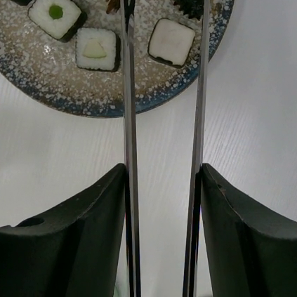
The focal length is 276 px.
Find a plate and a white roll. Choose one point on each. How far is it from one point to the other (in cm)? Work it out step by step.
Plate: pixel (29, 58), depth ≈ 29.6 cm
White roll: pixel (171, 42), depth ≈ 27.0 cm
Difference in the image plane ≈ 15.4 cm
Depth difference = 29.6 − 27.0 = 2.6 cm
Distance = √(difference in the image plane² + depth difference²) = √(15.4² + 2.6²) = 15.6 cm
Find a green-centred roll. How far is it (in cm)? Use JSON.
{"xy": [56, 11], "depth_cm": 26.7}
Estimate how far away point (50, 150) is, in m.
0.32
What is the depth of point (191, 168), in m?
0.32
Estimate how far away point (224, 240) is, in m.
0.09
